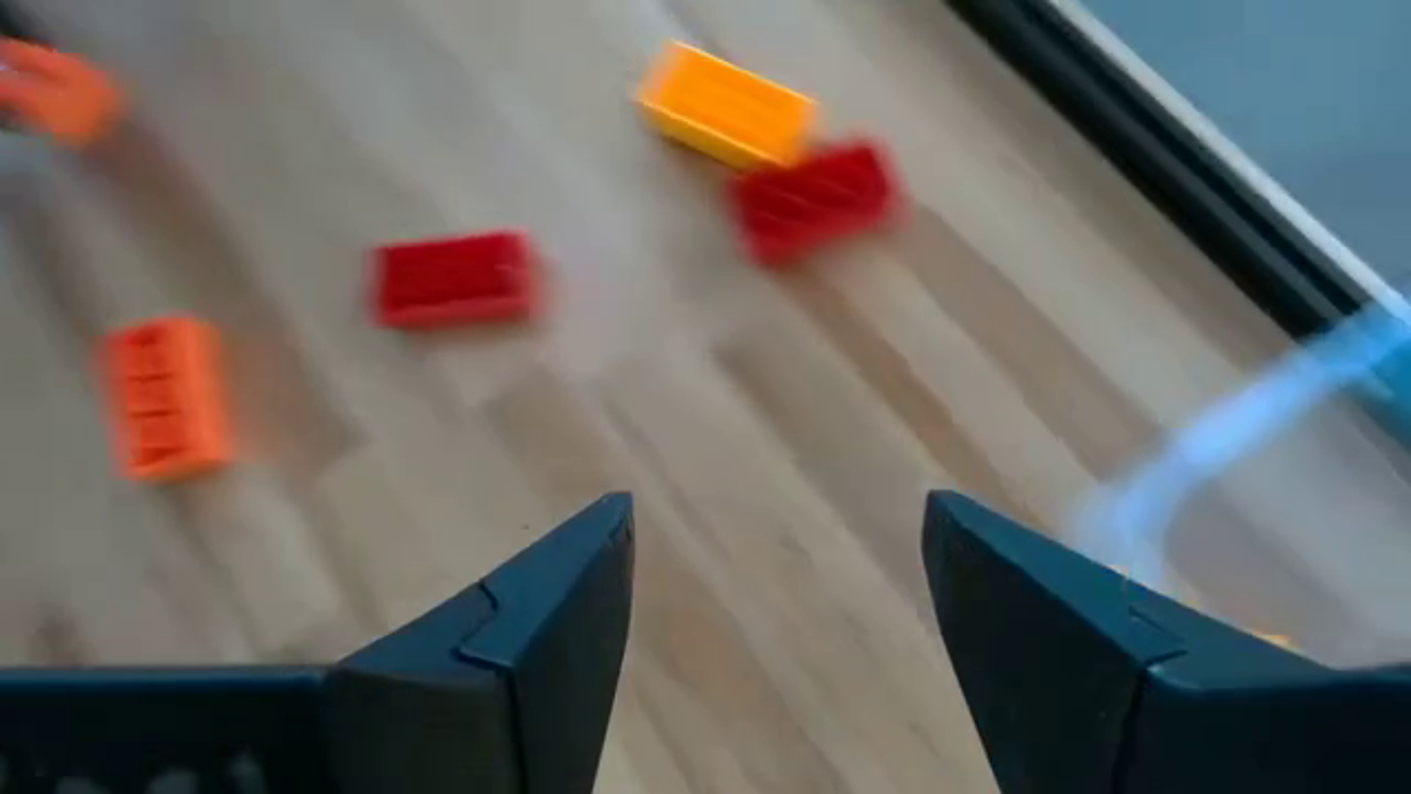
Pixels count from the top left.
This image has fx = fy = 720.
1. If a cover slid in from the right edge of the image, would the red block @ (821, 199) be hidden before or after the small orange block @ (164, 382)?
Before.
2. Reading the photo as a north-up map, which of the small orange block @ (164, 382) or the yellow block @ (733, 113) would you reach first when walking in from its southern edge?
The small orange block.
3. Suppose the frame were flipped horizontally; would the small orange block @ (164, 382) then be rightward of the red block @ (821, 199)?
Yes.
